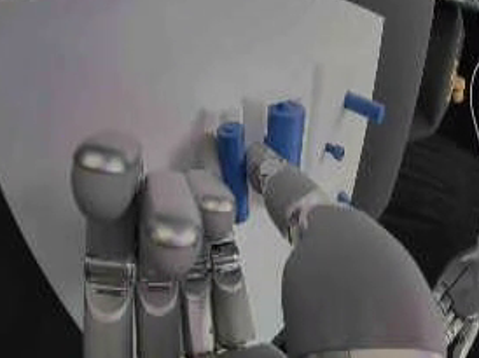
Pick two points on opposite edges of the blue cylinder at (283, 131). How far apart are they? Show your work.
Actual size ≈ 2.4 cm
Edge pixels: (267, 129), (304, 134)
Size in the image = sqrt((304 - 267)^2 + (134 - 129)^2) = 37 px
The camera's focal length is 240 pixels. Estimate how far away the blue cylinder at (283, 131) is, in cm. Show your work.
Distance = focal length * actual size / size in the image = 240 * 2.4 / 37 = 15.6 cm
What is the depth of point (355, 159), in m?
0.33
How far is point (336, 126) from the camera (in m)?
0.24
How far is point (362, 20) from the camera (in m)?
0.20
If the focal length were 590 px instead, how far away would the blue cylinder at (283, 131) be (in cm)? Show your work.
Distance = focal length * actual size / size in the image = 590 * 2.4 / 37 = 38.3 cm
